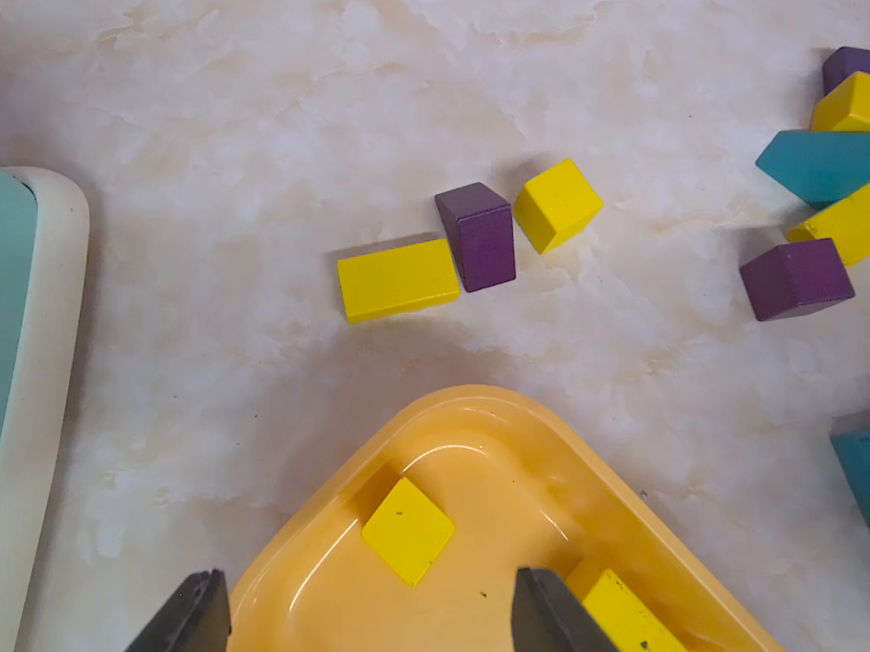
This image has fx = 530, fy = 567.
Operator: Right or left: which way to slide the gripper toward the yellow building block at pixel (559, 204)?
Robot: right
Operator: Right or left: which way to slide the gripper toward the purple block at pixel (476, 211)?
Robot: right
Operator: Based on the wrist camera image, which vertical direction must the end effector shift to point directly at the yellow building block at pixel (559, 204)?
Robot: up
Operator: How much more forward travel do the fingers need to be level with the yellow building block at pixel (559, 204) (inches)? Just the number.
Robot: 7.8
